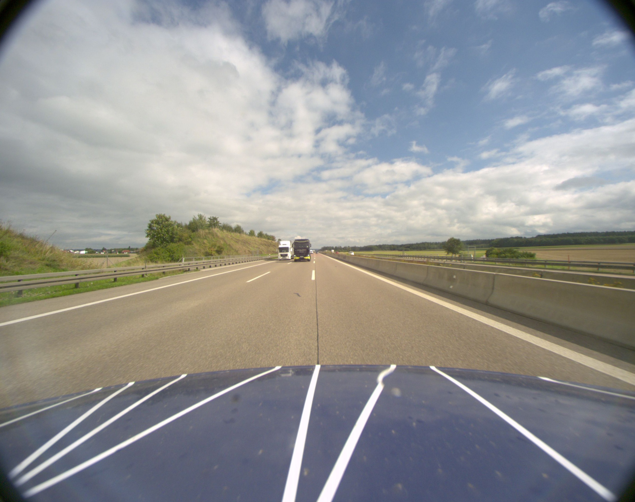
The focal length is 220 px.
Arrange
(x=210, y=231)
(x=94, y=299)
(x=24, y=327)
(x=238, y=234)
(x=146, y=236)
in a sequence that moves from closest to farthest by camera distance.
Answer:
(x=24, y=327), (x=94, y=299), (x=146, y=236), (x=210, y=231), (x=238, y=234)

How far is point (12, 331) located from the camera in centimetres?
533

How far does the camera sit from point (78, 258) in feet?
53.8

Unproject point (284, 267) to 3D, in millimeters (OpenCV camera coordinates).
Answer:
(-3655, 1483, 23639)

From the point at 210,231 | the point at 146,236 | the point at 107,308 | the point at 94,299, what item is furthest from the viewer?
the point at 210,231

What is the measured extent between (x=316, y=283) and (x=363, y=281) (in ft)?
8.15

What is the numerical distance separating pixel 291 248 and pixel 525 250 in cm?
5434

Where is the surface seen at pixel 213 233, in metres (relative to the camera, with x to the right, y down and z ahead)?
(-24.84, -4.70, 52.32)

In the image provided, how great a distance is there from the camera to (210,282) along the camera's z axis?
13.2m

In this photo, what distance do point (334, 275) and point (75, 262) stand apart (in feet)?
60.3

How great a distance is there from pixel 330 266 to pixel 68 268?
1946 cm

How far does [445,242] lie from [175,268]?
76051 mm

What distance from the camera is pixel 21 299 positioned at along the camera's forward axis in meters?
8.45

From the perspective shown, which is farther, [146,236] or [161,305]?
[146,236]

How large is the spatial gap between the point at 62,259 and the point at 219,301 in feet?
50.3

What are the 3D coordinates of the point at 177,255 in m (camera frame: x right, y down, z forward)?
(-27.01, 0.39, 42.58)

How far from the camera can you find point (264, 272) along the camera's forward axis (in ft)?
59.9

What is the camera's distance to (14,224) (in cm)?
1447

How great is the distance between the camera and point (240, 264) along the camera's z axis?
1241 inches

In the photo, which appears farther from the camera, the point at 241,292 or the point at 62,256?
the point at 62,256

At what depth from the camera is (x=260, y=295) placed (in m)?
8.90

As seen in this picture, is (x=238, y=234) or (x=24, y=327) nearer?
(x=24, y=327)

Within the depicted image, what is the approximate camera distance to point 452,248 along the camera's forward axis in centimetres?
7044
